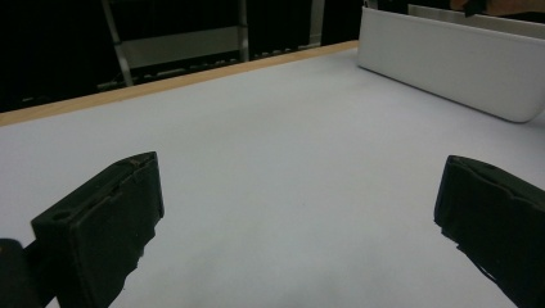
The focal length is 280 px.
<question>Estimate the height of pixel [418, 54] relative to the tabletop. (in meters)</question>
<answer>Its height is 0.051 m.</answer>
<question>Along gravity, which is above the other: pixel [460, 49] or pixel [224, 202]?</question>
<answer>It's pixel [460, 49].</answer>
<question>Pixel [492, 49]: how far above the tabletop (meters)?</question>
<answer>Its height is 0.077 m.</answer>
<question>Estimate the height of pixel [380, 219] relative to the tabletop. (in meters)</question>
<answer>It's 0.000 m up.</answer>
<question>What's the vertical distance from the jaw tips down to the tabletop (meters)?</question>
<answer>The tips are 0.092 m up.</answer>
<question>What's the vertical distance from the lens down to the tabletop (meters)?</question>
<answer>It's 0.165 m up.</answer>
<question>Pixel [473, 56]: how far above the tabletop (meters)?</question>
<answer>It's 0.065 m up.</answer>
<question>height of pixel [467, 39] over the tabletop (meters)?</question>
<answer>It's 0.082 m up.</answer>
